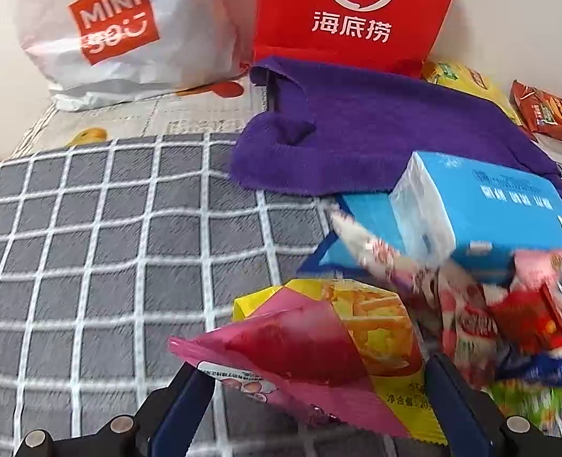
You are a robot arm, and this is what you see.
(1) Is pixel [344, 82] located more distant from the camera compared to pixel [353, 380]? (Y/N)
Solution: Y
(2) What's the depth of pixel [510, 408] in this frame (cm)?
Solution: 12.0
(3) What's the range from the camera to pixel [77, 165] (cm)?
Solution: 24.6
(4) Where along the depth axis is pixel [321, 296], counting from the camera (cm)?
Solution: 11.5
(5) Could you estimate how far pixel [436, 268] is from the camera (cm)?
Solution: 18.5
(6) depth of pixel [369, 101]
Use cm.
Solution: 37.5
